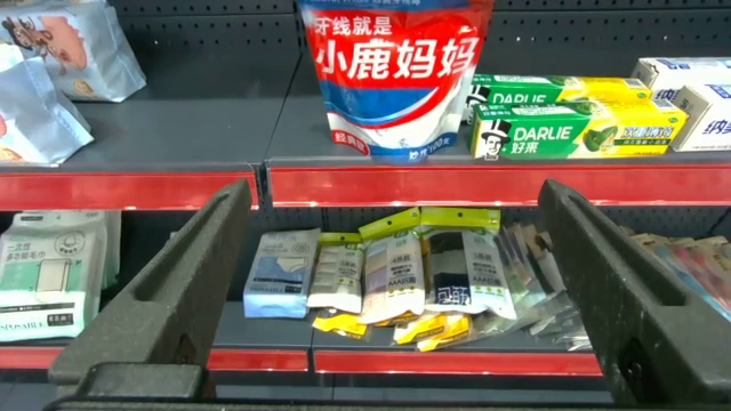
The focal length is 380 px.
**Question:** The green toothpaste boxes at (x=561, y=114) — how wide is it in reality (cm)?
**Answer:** 5.3 centimeters.

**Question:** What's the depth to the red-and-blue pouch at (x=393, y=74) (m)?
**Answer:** 0.302 meters.

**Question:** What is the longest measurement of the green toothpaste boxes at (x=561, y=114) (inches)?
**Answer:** 7.8 inches.

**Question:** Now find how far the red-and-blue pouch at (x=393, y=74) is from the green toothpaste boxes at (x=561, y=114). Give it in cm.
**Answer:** 16.2 centimeters.

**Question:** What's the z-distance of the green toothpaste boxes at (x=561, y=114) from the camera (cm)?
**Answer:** 33.8 centimeters.

